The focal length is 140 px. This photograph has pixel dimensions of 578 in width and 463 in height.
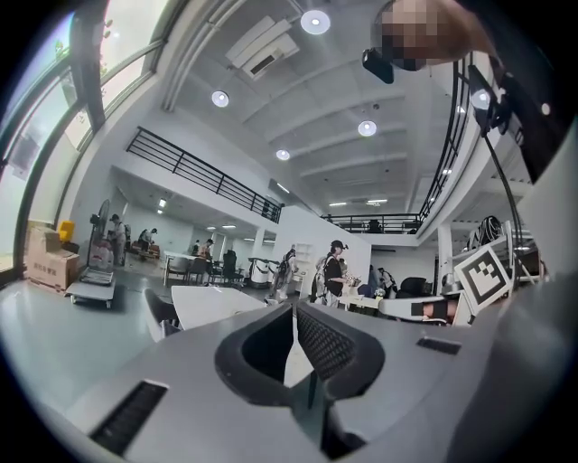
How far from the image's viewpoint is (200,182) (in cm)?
362.4

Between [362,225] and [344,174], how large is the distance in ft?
8.834

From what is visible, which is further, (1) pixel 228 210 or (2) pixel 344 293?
(1) pixel 228 210

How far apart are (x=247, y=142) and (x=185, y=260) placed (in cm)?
474.1

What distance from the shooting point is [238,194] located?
4727mm

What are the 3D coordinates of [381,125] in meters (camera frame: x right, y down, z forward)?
(3.047, -3.729, 3.393)

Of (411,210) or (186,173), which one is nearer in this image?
(186,173)

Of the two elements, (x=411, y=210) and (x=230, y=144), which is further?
(x=411, y=210)

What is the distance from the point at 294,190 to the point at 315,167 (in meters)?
1.587

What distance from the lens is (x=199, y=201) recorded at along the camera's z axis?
11.387 ft

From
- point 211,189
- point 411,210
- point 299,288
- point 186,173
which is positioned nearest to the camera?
point 186,173

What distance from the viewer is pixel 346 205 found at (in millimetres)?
8631

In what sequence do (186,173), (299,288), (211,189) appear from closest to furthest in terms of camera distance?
(186,173)
(211,189)
(299,288)

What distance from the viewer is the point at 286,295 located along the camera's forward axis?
13.437ft

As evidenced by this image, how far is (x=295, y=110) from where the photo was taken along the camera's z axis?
369.6 cm

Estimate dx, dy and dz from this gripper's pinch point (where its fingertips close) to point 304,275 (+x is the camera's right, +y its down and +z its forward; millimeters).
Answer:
(424, 1375, 4470)

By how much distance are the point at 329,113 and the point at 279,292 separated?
6125mm

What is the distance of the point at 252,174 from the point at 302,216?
2.673 m

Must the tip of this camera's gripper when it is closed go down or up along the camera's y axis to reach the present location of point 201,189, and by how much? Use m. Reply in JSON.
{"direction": "up", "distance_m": 1.390}

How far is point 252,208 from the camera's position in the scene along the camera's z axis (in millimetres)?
5181

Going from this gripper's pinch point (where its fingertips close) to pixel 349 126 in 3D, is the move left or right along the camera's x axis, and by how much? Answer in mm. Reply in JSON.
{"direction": "right", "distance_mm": 2030}

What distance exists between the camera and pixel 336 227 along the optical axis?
4432 mm

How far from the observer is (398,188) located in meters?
5.898

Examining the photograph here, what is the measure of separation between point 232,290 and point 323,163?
6.423 metres

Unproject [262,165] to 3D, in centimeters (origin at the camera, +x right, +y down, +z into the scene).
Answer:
(-127.0, -293.6, 531.7)

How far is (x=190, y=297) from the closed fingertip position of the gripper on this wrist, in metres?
1.117

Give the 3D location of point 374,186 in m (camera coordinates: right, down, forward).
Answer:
(4.363, -2.532, 6.379)
